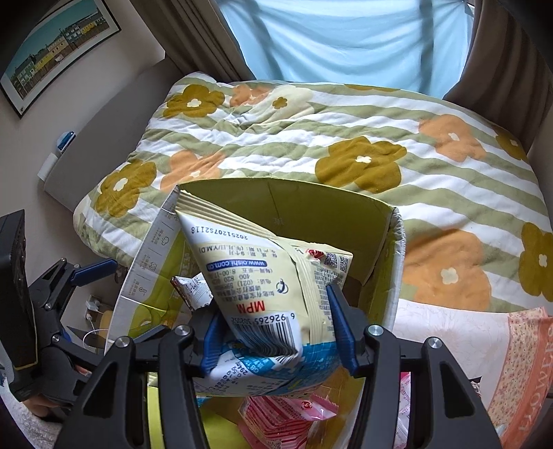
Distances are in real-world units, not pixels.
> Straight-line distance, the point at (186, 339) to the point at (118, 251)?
72.1 centimeters
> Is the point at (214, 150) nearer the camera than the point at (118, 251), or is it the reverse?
the point at (118, 251)
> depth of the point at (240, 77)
99.4 centimeters
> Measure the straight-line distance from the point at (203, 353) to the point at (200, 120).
93.2 centimeters
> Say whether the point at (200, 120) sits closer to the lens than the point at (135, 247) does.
no
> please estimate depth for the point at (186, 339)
7.4 centimeters
